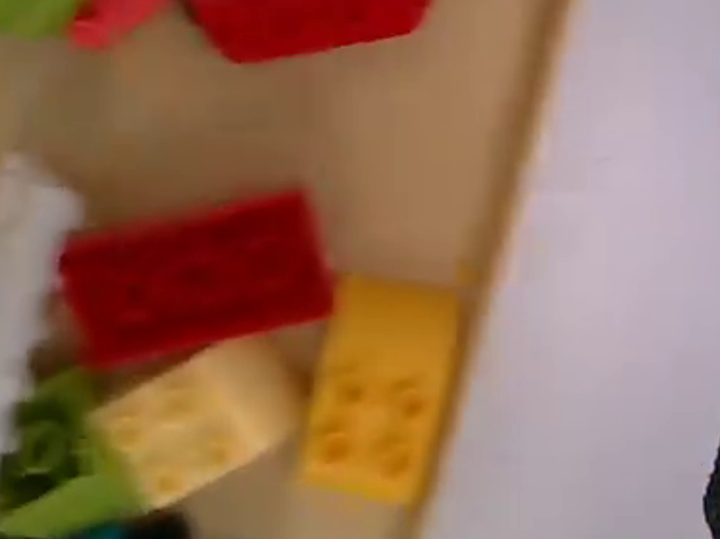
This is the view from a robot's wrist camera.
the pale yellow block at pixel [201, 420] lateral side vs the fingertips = left
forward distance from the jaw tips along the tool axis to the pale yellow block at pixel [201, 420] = 0.08 m
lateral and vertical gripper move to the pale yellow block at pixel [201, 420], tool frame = left 0.04 m and down 0.06 m
